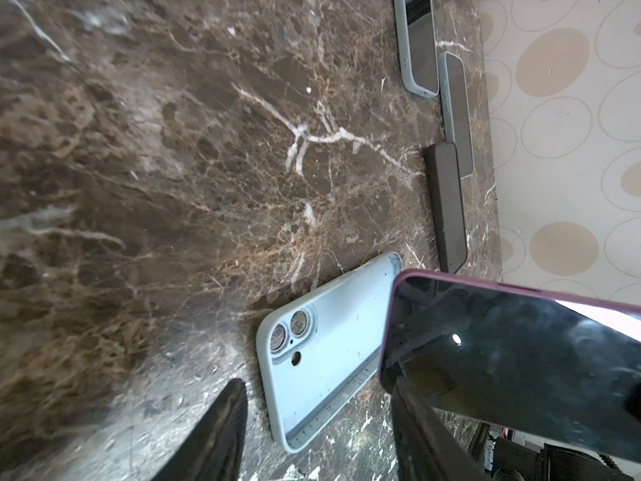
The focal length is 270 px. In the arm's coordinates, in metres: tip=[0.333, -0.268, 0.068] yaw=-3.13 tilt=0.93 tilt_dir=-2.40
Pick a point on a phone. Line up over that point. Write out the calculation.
Phone: pixel (521, 366)
Going straight down, the gripper lands at: (235, 359)
Gap right in the image: about 0.089 m
Gap up in the image: about -0.001 m
Image right, in the arm's axes = (cos(yaw), sin(yaw)) = (cos(-3.13), sin(-3.13)) = (-1.000, -0.012)
Image up, in the arm's axes = (-sin(yaw), cos(yaw)) = (0.012, -1.000)
Move = gap right * image right + gap up * image up = 0.089 * (-1.000, -0.012) + (-0.001) * (0.012, -1.000) = (-0.089, 0.000) m
Goal = tip + move = (0.333, -0.268) + (-0.089, 0.000) = (0.244, -0.268) m
Distance to move = sqrt((-0.089)^2 + 0.000^2) = 0.089 m
Lined up before the move (within 0.02 m)? 0.089 >= 0.02, so no
